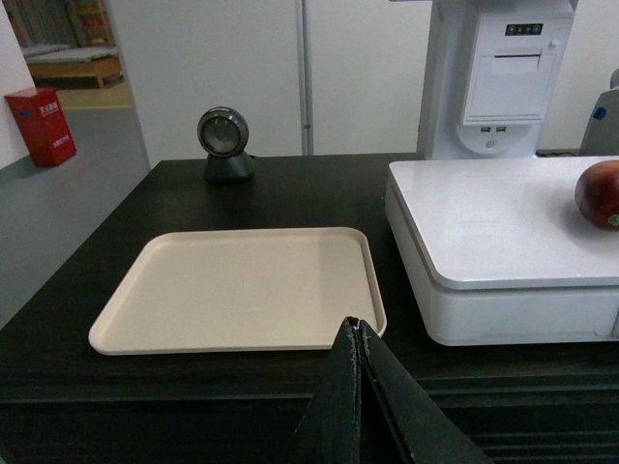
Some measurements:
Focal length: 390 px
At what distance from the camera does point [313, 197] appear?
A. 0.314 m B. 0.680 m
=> B
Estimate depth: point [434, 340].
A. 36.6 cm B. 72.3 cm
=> A
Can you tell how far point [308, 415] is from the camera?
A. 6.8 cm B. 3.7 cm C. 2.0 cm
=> A
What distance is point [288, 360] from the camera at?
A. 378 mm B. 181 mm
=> A
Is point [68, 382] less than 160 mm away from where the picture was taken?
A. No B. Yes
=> A
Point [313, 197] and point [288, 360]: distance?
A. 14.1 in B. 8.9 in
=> A
